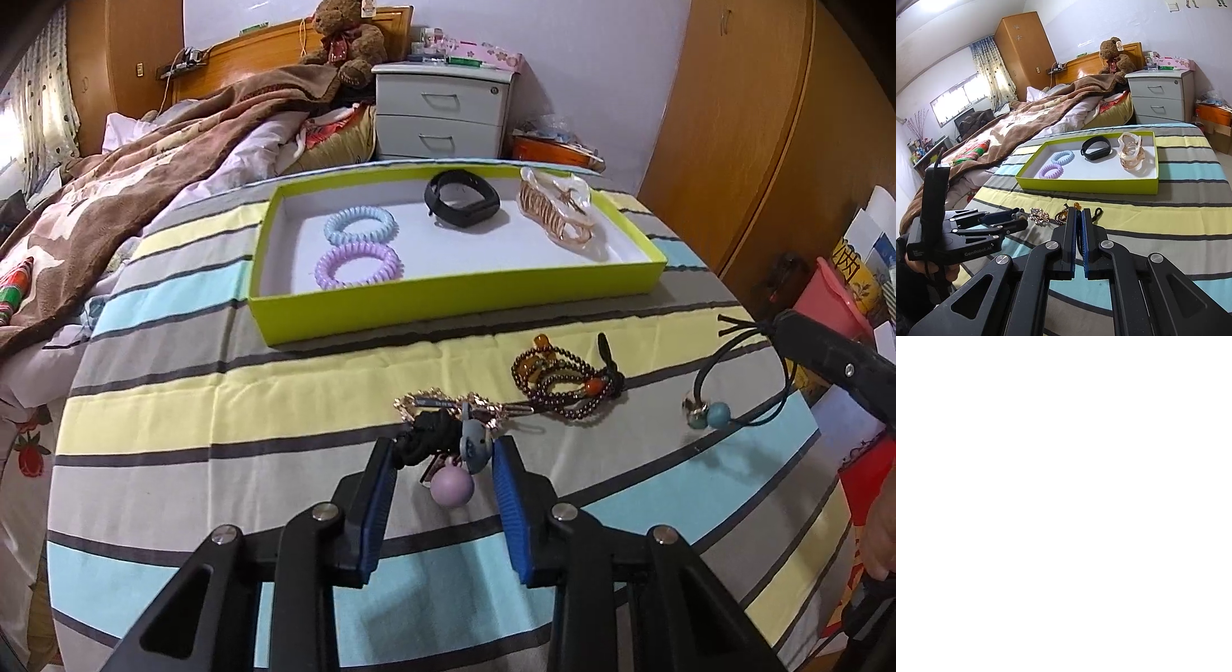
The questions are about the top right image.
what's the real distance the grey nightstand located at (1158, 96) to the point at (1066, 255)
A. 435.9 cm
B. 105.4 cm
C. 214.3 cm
B
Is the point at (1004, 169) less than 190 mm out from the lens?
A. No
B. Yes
A
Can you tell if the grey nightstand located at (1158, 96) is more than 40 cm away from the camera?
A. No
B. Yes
B
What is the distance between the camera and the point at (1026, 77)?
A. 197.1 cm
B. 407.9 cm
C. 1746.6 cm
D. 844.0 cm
A
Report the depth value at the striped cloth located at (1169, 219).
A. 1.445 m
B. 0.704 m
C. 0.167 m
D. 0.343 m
C
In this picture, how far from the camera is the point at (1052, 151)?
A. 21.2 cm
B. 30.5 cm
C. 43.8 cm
C
